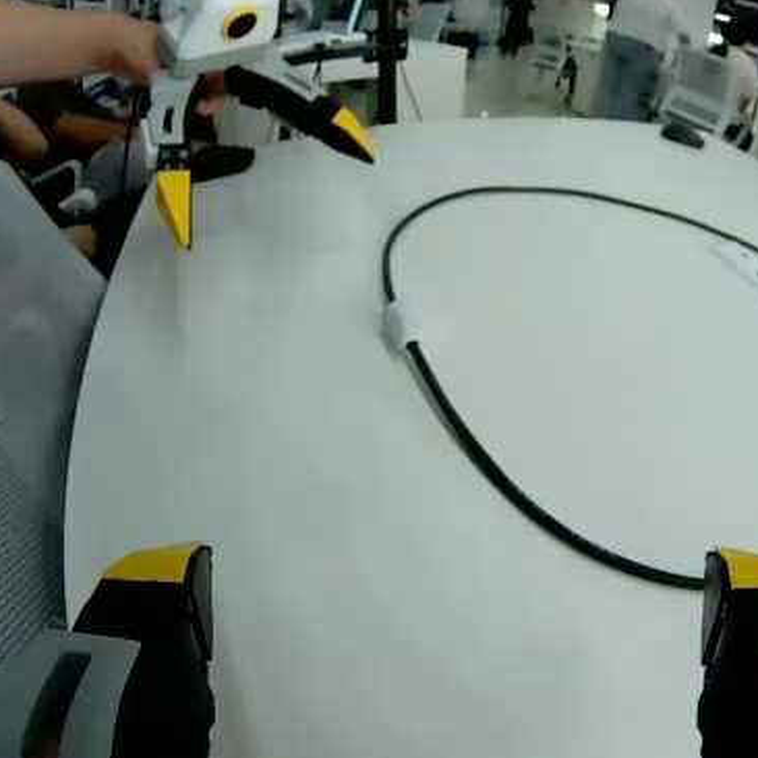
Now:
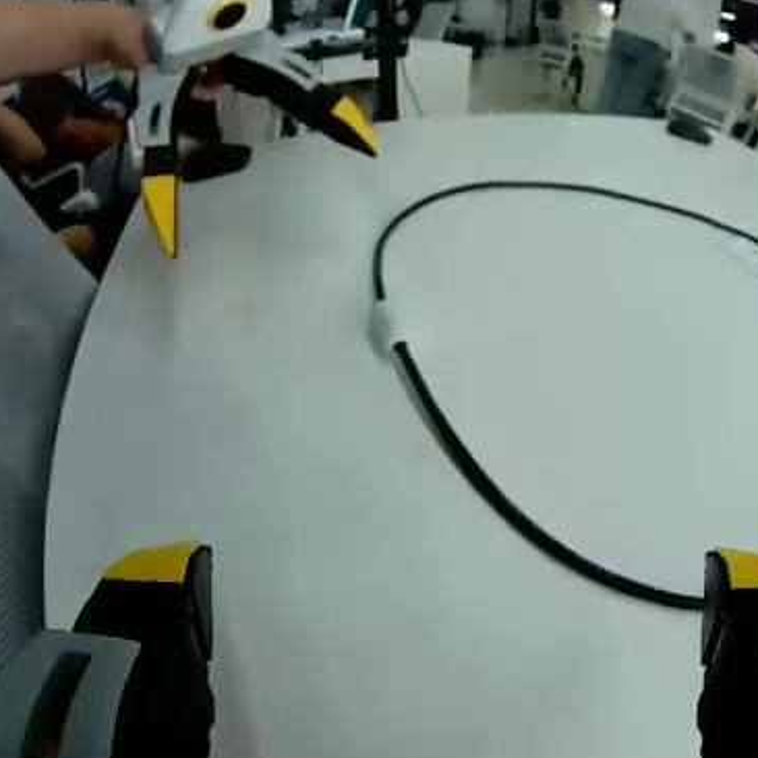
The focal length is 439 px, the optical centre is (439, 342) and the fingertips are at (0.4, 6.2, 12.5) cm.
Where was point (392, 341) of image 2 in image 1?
[404, 341]
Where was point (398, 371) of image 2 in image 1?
[411, 369]
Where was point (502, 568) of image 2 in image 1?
[513, 557]
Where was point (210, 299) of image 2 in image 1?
[219, 297]
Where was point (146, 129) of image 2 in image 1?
[160, 128]
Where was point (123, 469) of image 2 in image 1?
[136, 466]
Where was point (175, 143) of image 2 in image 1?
[188, 142]
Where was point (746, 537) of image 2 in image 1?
[740, 530]
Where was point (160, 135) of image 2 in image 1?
[173, 134]
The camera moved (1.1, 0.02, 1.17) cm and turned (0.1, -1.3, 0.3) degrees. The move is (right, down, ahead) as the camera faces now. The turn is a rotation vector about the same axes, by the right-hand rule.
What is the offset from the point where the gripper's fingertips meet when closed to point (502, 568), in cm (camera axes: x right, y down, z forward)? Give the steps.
In image 1: (513, 557)
Lens distortion: too large to triangulate
Estimated depth ≈ 16.1 cm
Right of the camera ≈ 2.6 cm
Down from the camera ≈ 9.2 cm
From the fingertips = (right, down, depth) - fingertips = (2.6, 9.2, 16.1) - (0.4, 6.2, 12.5) = (2.2, 3.0, 3.6) cm
Would the fingertips close on that exact spot? no
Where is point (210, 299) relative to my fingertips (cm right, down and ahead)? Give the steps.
In image 1: (219, 297)
Lens distortion: too large to triangulate
Estimated depth ≈ 28.7 cm
Right of the camera ≈ -16.6 cm
Down from the camera ≈ -3.1 cm
From the fingertips = (right, down, depth) - fingertips = (-16.6, -3.1, 28.7) - (0.4, 6.2, 12.5) = (-17.0, -9.3, 16.2) cm
Would the fingertips close on that exact spot? no
